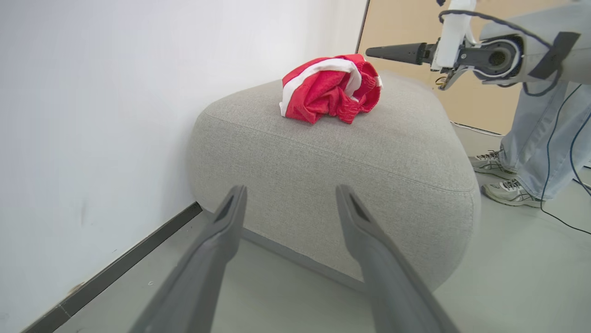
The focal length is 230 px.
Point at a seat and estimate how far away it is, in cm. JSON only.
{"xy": [369, 157], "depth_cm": 34.8}
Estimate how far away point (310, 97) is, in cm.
35.9
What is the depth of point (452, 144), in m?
0.392
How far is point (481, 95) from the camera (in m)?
1.580
